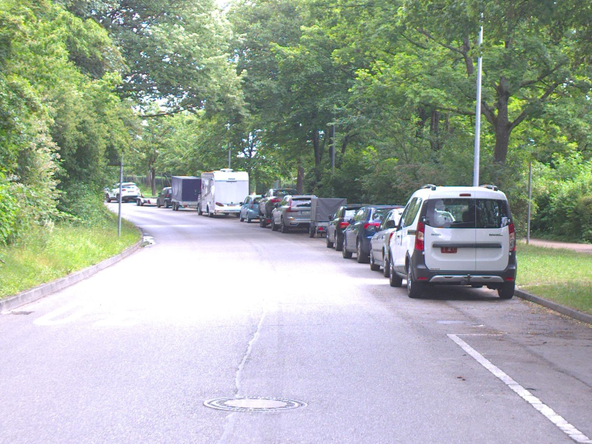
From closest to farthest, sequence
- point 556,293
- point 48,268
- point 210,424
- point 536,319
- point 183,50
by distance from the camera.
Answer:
point 210,424 < point 536,319 < point 556,293 < point 48,268 < point 183,50

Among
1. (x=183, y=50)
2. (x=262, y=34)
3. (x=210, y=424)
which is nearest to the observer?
(x=210, y=424)

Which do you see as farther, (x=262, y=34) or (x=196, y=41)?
(x=262, y=34)

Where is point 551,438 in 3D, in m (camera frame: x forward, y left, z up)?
(8.67, -1.67, -1.40)

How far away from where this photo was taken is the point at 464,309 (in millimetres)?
19517

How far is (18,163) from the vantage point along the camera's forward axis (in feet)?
87.6

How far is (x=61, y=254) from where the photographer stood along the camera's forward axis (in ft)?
84.9

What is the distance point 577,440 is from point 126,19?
152 feet

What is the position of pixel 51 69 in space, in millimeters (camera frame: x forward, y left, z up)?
(23851, 4366, 2709)

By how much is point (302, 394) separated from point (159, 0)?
139 feet

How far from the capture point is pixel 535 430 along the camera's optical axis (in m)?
9.05

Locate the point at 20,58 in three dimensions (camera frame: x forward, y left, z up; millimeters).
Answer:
(22103, 4568, 2695)

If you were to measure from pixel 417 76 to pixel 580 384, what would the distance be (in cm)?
2821

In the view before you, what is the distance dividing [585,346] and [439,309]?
4.95 meters

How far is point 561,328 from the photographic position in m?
16.6

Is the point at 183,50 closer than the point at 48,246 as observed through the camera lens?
No

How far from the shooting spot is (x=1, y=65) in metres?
21.8

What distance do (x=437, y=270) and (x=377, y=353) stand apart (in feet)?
24.3

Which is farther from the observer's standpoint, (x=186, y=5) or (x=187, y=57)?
(x=186, y=5)

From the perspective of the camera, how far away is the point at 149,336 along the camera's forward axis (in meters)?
15.0

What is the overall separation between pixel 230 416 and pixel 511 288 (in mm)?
12591

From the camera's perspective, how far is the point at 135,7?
53611 millimetres

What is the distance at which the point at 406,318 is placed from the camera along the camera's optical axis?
17.8 meters
